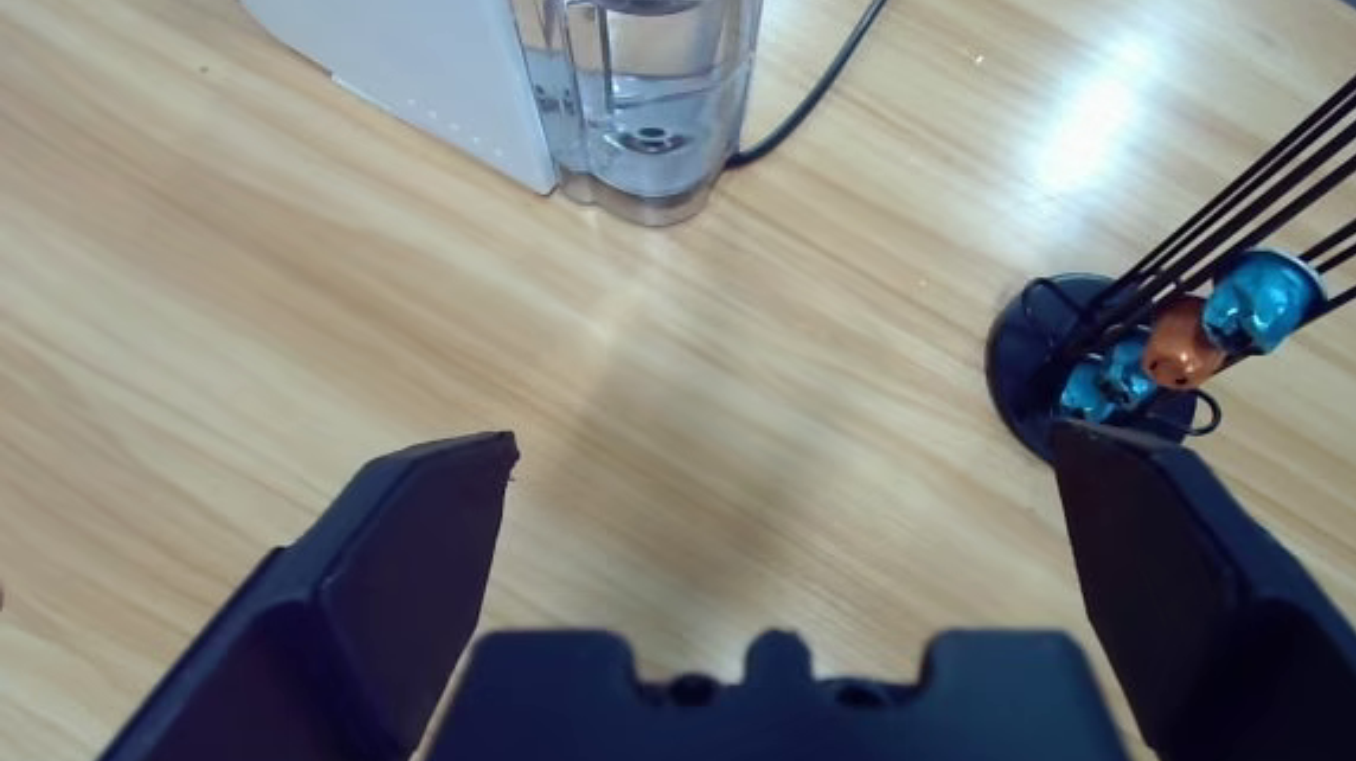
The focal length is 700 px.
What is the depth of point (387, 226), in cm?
33.4
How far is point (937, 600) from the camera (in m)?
0.33
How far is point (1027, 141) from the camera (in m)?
0.40
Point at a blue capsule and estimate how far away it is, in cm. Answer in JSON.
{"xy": [1267, 297], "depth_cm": 22.7}
